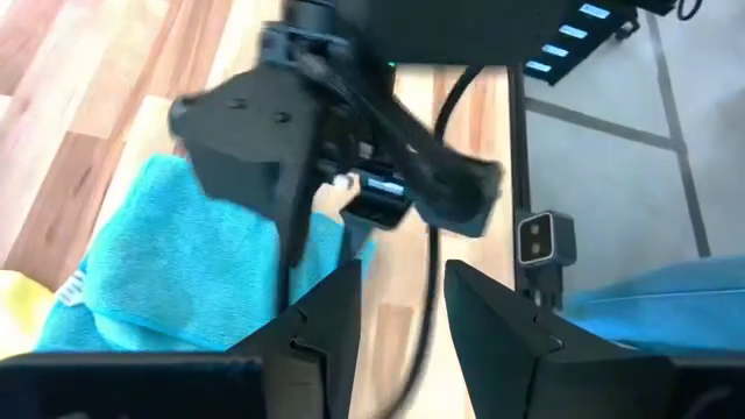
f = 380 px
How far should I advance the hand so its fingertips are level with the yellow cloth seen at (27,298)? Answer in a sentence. Counting only the direction the gripper points, the yellow cloth is ahead of the jaw tips by 0.112 m.
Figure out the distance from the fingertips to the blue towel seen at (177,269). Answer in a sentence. From the fingertips, the distance to the blue towel seen at (177,269) comes to 0.231 m.
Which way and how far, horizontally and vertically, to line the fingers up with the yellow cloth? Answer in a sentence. The lateral and vertical move bringing the gripper in line with the yellow cloth is 0.237 m left and 0.080 m down.
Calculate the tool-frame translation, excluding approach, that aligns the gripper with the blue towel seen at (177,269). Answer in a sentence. The in-plane displacement from the gripper axis to the blue towel seen at (177,269) amounts to 0.157 m left and 0.079 m down.
